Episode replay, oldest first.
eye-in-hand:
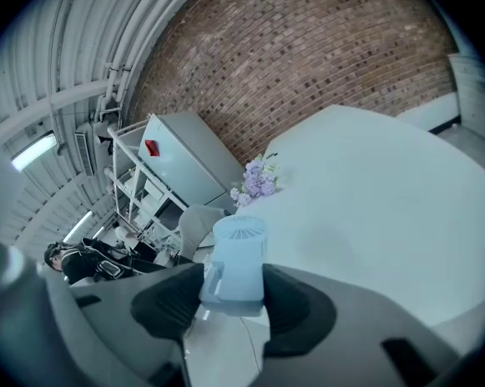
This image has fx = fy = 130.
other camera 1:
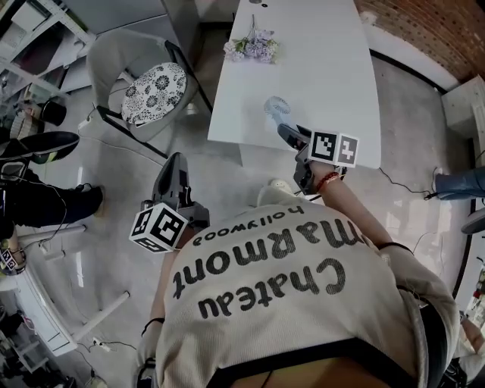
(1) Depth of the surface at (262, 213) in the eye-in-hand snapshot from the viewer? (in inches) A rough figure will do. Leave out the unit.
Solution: 14
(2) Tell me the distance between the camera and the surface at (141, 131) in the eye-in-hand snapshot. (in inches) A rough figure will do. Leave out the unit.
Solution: 49
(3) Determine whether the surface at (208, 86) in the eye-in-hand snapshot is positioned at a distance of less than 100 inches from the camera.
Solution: Yes
